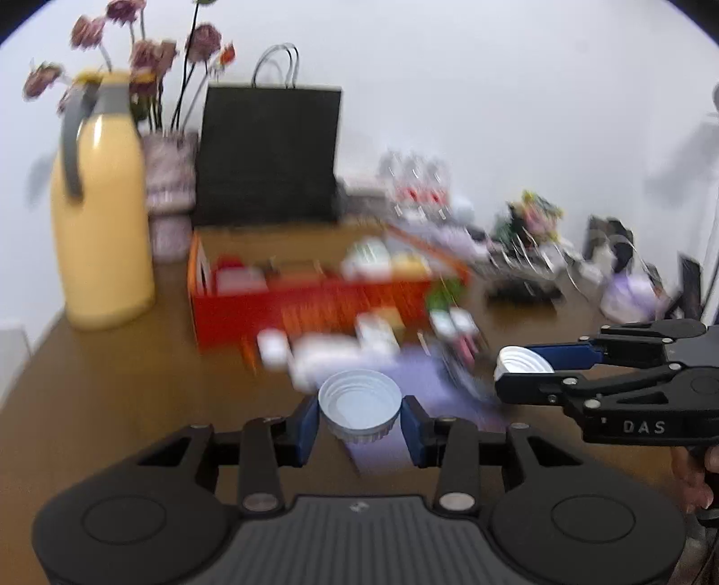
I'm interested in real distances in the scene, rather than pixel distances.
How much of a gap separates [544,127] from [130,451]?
1.18 metres

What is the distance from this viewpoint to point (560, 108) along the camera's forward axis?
2.510 ft

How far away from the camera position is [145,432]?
204 mm

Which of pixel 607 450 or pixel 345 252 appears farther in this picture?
pixel 345 252

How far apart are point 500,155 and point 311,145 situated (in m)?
0.56

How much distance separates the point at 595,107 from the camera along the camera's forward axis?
796mm

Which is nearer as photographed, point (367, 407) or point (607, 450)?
point (367, 407)

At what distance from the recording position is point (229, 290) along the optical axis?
284mm

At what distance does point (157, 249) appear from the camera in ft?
1.70

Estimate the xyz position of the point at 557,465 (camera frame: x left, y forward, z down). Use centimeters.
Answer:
(-5.4, 7.4, 3.9)

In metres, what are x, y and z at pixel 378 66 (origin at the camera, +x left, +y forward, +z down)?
(-0.039, 0.578, -0.571)

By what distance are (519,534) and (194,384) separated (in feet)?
0.91

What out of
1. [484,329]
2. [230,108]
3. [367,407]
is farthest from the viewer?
[230,108]

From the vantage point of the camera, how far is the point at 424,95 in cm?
64.4

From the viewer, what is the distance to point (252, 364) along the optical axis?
29.4 cm

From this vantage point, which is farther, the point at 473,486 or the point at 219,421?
the point at 219,421

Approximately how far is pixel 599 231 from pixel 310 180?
3.762 ft

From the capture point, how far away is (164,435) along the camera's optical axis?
0.21 metres

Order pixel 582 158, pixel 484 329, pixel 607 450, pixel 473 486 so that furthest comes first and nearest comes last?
pixel 582 158 → pixel 484 329 → pixel 607 450 → pixel 473 486

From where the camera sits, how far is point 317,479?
0.650 ft

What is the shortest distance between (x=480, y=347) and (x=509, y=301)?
203 mm

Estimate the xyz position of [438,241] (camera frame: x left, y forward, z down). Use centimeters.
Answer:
(-16.3, 67.8, -17.4)

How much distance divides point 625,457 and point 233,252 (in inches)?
22.06
